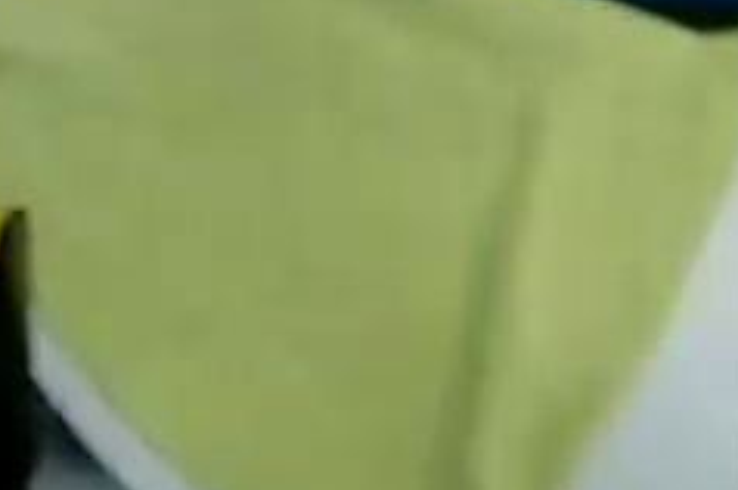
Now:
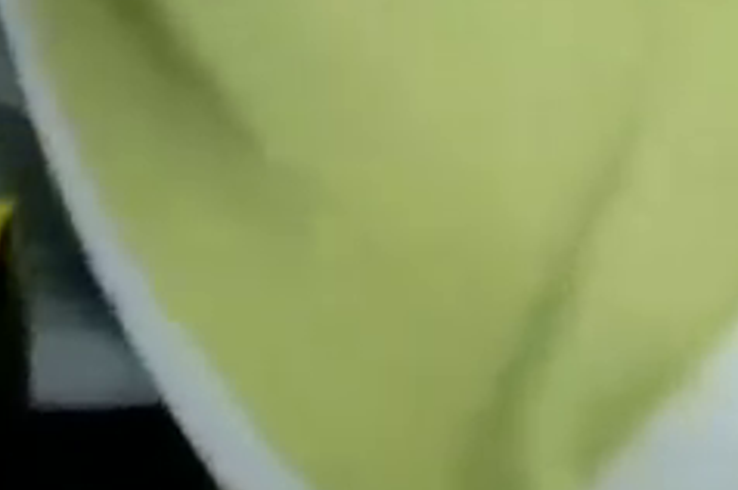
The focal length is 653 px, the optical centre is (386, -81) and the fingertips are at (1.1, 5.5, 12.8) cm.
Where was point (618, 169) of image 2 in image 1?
[507, 238]
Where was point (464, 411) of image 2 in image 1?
[417, 468]
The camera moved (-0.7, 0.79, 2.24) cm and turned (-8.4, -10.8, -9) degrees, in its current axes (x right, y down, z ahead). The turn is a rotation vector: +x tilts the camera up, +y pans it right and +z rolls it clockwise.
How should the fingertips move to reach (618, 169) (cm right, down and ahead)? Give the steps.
Same point in image 1: (507, 238)
Lens distortion: too large to triangulate
Estimated depth ≈ 17.3 cm
Right of the camera ≈ 6.8 cm
Down from the camera ≈ 7.3 cm
Offset = (right, down, depth) - fingertips = (6.8, 7.3, 17.3) - (1.1, 5.5, 12.8) = (5.7, 1.8, 4.5) cm
Between the fingers? no
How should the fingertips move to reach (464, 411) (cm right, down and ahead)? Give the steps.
Same point in image 1: (417, 468)
Lens distortion: too large to triangulate
Estimated depth ≈ 13.2 cm
Right of the camera ≈ 2.0 cm
Down from the camera ≈ 12.7 cm
Offset = (right, down, depth) - fingertips = (2.0, 12.7, 13.2) - (1.1, 5.5, 12.8) = (0.9, 7.2, 0.4) cm
Between the fingers? no
